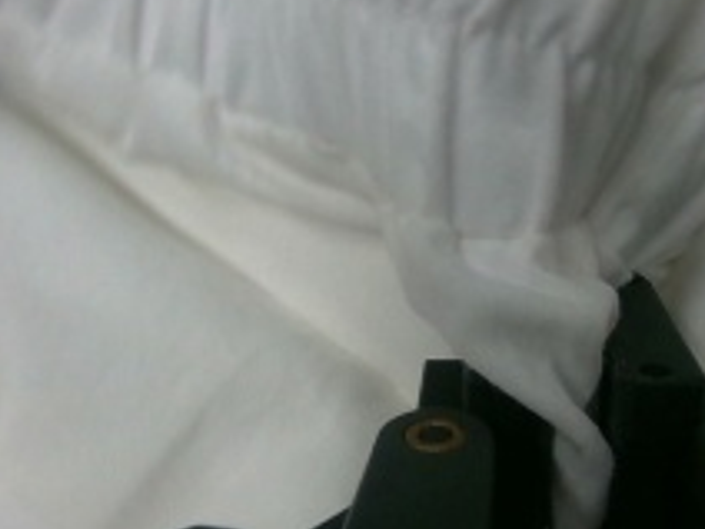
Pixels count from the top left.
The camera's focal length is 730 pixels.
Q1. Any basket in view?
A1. no

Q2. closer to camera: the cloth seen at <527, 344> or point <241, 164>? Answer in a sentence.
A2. For the cloth seen at <527, 344> versus point <241, 164>, closer to the camera is the cloth seen at <527, 344>.

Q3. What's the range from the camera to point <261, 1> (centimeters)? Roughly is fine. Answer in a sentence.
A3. From the viewpoint of this photo, point <261, 1> is 14 cm away.

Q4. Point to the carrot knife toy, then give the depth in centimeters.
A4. I can't spot any carrot knife toy.

